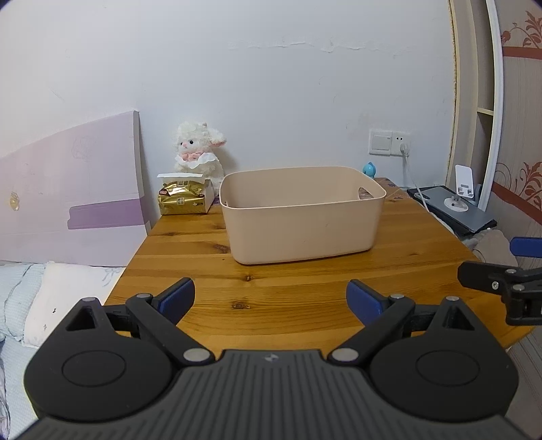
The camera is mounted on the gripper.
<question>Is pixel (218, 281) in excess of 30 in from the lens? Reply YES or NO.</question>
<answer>NO</answer>
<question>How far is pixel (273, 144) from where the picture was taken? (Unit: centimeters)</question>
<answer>81.4 cm</answer>
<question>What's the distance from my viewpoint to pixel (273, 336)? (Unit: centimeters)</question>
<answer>31.2 cm</answer>
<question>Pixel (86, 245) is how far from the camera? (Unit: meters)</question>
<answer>0.792 m</answer>
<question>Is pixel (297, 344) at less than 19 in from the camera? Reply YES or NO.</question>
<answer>YES</answer>
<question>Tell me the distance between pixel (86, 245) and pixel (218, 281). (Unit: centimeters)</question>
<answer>73.9 cm</answer>
